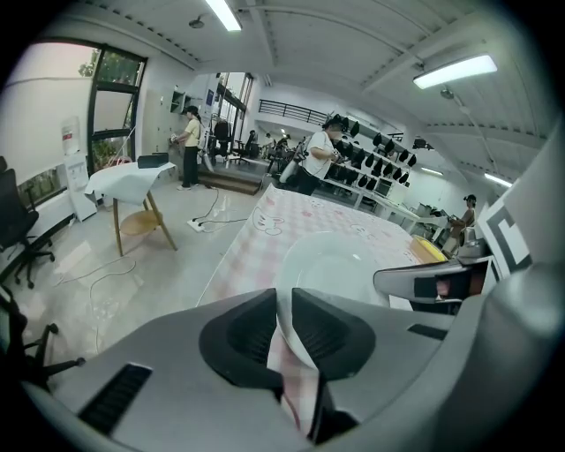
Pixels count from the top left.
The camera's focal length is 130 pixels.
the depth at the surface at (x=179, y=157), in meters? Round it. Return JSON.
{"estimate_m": 2.27}
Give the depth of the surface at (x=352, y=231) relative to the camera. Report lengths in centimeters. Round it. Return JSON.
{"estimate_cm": 38}
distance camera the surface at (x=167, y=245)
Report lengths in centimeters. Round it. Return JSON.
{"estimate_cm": 98}
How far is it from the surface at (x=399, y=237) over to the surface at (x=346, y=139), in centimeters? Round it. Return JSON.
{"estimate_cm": 234}
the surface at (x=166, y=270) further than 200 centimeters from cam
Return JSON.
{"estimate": false}
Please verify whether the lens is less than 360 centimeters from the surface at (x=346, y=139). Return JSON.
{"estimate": true}
